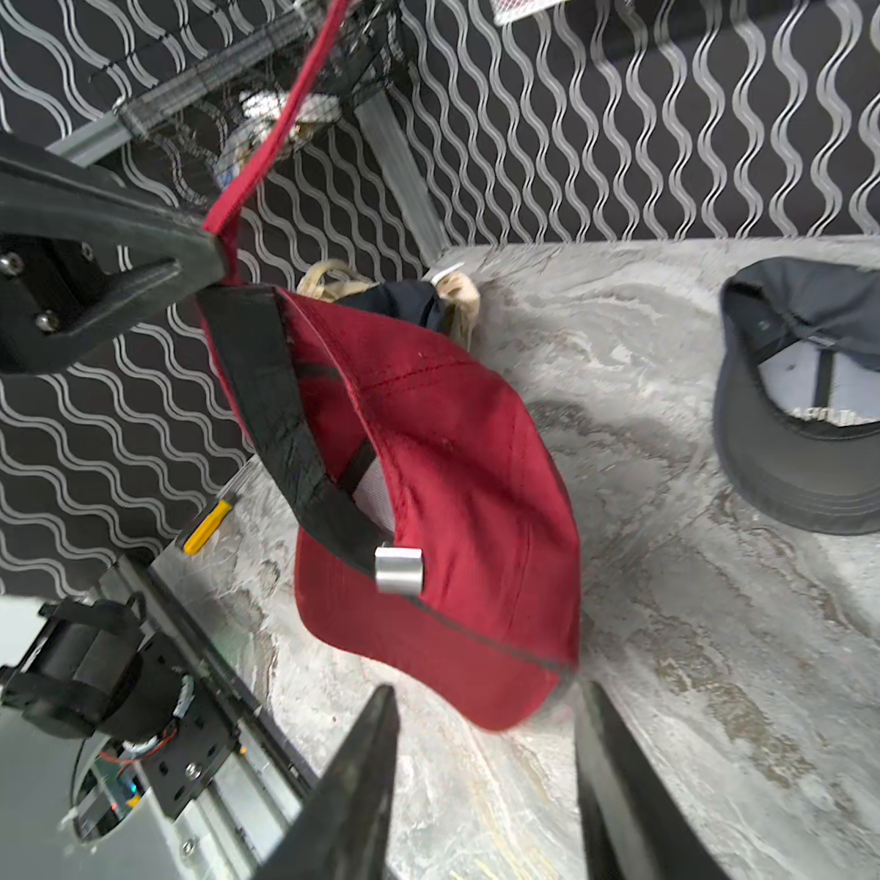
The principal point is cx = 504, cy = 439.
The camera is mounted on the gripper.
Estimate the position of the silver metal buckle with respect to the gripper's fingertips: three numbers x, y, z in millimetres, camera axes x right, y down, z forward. (-45, 12, 142)
